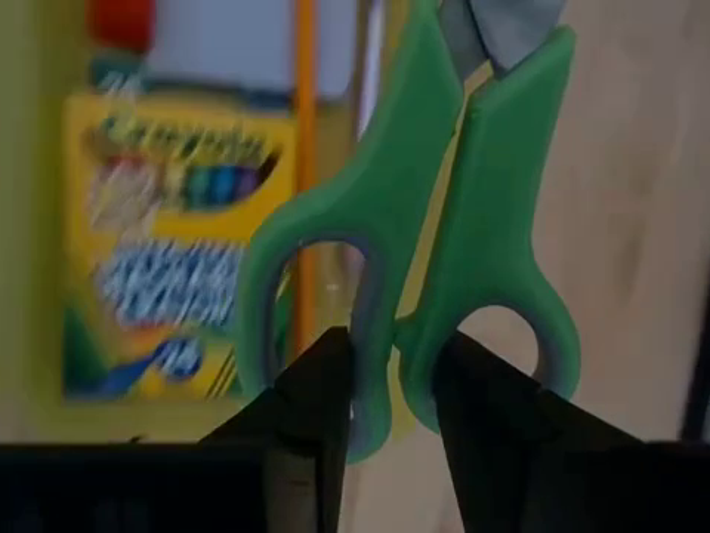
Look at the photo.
the spot at (392, 287) depth value:
9.4 cm
sensor-to-spot at (410, 150) distance:
8.4 cm
distance from camera to the spot at (277, 45):
18.0 cm
the spot at (567, 215) depth:
24.3 cm
sensor-to-spot at (700, 434) distance:
28.6 cm
distance camera to the spot at (55, 378):
16.9 cm
viewer distance to the spot at (256, 330):
9.8 cm
